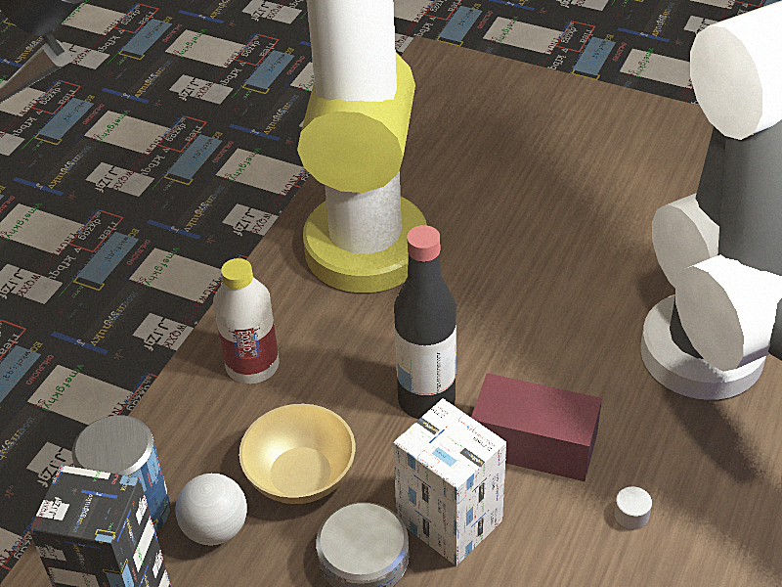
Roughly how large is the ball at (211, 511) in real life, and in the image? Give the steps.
True size ~ 6.4 cm
Edges: (211, 474), (211, 544)
Apparent size = 544 - 474 = 70 px
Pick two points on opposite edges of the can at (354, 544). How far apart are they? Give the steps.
True size ~ 8.3 cm
Edges: (317, 544), (408, 544)
Apparent size = 408 - 317 = 91 px
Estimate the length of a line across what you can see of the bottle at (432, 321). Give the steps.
True size ~ 5.8 cm
Edges: (395, 321), (456, 321)
Apparent size = 456 - 395 = 61 px
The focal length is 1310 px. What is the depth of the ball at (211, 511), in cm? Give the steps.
Depth = focal length * true size / apparent size = 1310 * 6.4 / 70 = 119.8 cm
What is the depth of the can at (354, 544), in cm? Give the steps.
Depth = focal length * true size / apparent size = 1310 * 8.3 / 91 = 119.5 cm
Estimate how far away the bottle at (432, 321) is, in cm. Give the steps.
Depth = focal length * true size / apparent size = 1310 * 5.8 / 61 = 124.6 cm
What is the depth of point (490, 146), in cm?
163.3
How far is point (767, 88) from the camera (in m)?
1.039
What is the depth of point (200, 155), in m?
2.892
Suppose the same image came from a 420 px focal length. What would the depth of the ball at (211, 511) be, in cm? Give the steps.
Depth = focal length * true size / apparent size = 420 * 6.4 / 70 = 38.4 cm
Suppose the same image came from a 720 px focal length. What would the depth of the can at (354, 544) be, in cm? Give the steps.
Depth = focal length * true size / apparent size = 720 * 8.3 / 91 = 65.7 cm
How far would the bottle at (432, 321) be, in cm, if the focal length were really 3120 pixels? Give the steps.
Depth = focal length * true size / apparent size = 3120 * 5.8 / 61 = 296.7 cm
